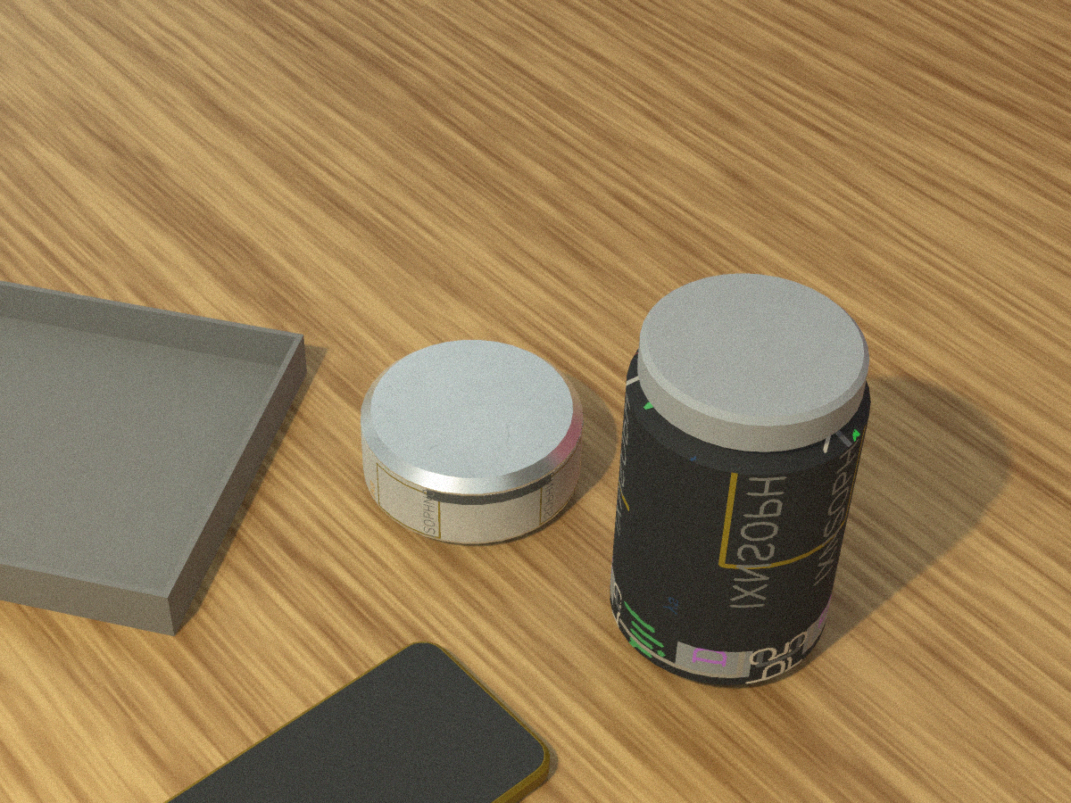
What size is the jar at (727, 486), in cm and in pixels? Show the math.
Real size ≈ 14.3 cm
Edge pixels: (688, 678), (772, 276)
Size in pixels = √((772 − 688)² + (678 − 276)²) = 411 px
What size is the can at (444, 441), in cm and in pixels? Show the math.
Real size ≈ 8.2 cm
Edge pixels: (361, 441), (581, 441)
Size in pixels = 581 − 361 = 220 px
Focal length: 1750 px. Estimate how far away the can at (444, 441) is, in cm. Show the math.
Depth = focal length × real size / size in pixels = 1750 × 8.2 / 220 = 65.2 cm
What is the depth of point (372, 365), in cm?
73.6
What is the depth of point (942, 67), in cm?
91.5
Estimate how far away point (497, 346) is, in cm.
69.3
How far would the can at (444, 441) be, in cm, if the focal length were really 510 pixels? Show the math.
Depth = focal length × real size / size in pixels = 510 × 8.2 / 220 = 19.0 cm
